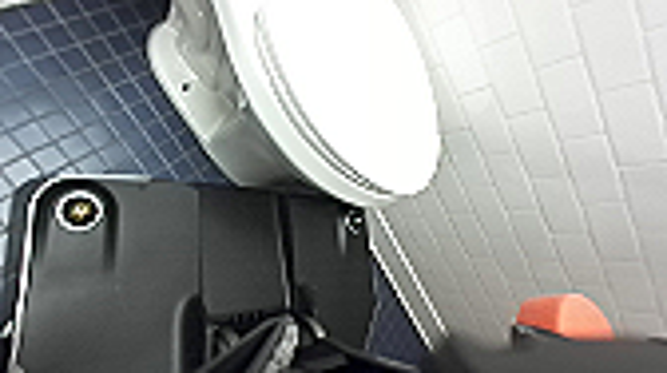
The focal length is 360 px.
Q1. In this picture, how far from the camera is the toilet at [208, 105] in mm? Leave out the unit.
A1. 886

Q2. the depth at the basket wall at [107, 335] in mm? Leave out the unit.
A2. no basket wall in this image

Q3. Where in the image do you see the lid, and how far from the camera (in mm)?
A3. [343, 93], 589 mm

